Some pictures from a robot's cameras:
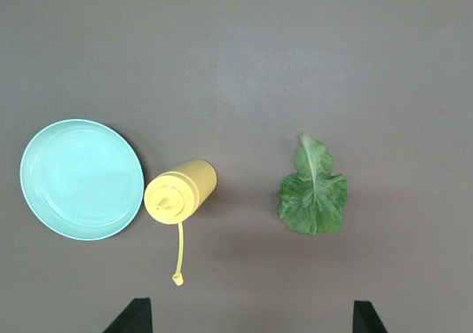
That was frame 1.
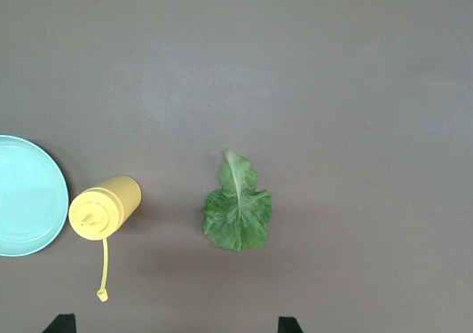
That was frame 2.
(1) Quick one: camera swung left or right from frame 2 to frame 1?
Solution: Left
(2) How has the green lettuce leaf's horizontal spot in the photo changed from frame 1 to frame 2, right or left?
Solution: Left
